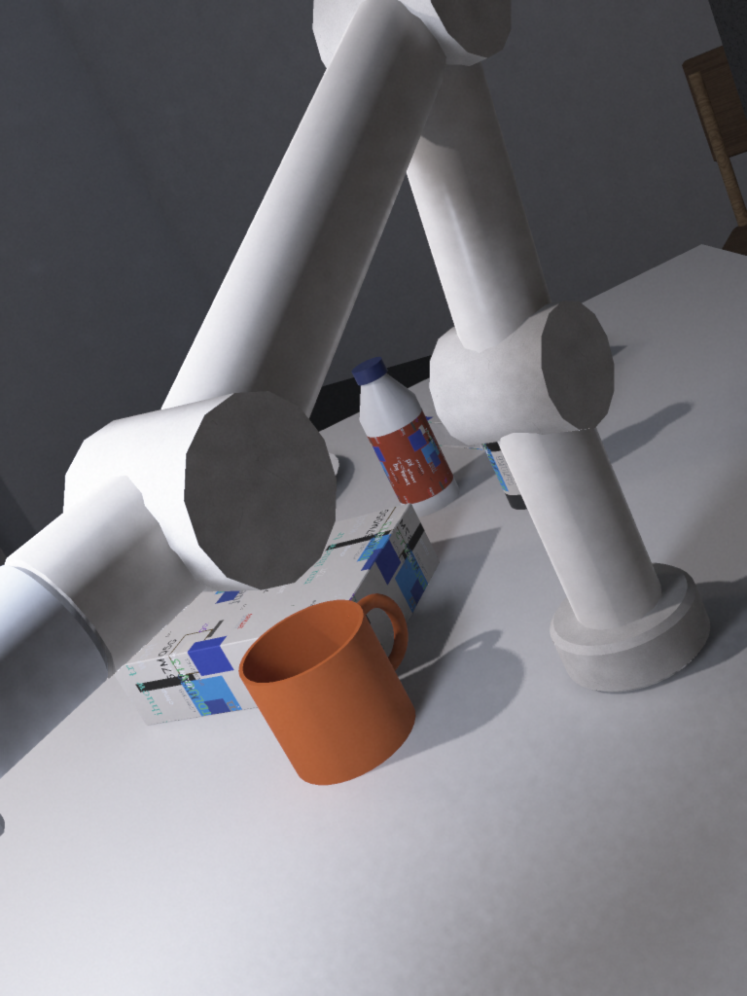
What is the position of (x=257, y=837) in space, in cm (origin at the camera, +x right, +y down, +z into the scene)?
(-7.3, 21.3, 68.5)

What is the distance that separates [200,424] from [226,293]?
93 millimetres

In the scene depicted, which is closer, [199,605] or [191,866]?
[191,866]

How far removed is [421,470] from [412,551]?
13.9cm

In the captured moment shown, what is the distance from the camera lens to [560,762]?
620mm

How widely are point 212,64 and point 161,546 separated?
4297mm

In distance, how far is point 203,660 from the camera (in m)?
0.828

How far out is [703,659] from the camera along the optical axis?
64.4 centimetres

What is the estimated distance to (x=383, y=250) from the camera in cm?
437.6

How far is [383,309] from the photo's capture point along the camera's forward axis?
14.846 ft

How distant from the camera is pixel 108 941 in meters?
0.660

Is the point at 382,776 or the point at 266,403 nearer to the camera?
the point at 266,403

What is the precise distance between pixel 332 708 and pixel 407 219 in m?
3.783

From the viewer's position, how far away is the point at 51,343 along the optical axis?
417.9cm

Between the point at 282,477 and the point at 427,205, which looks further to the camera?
the point at 427,205

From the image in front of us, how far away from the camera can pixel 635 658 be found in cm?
63.3

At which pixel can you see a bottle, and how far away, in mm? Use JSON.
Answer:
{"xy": [404, 441], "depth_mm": 988}

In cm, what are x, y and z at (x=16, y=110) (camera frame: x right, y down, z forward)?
(-138.0, -149.7, 422.7)
